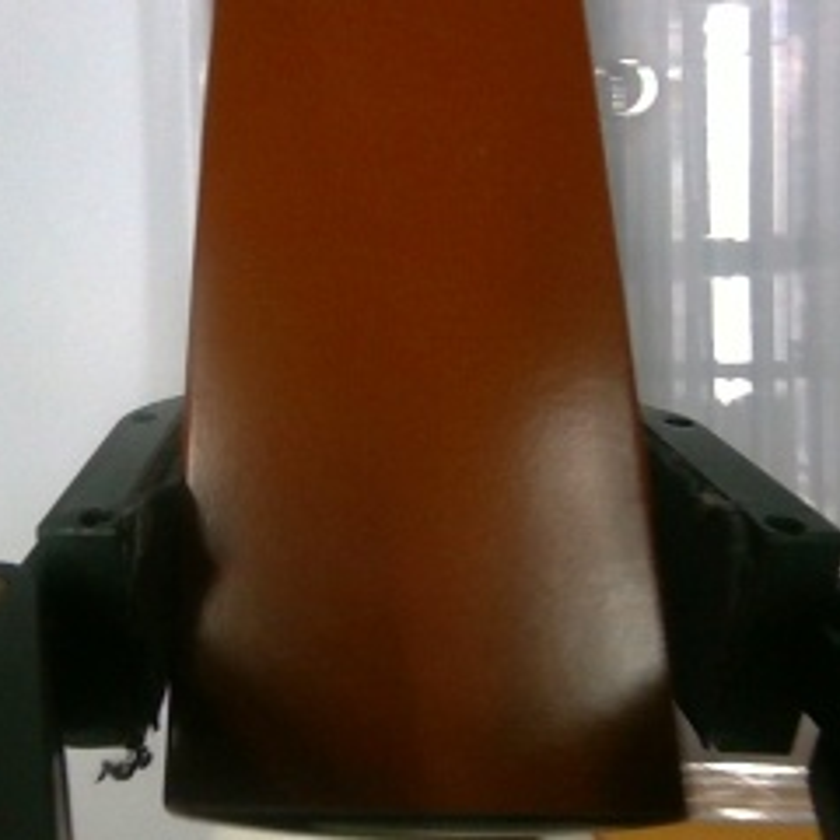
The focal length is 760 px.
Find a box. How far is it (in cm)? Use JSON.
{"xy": [407, 435], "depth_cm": 8.2}
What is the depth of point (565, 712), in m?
0.078
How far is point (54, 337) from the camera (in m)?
0.199
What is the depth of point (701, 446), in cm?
8.6
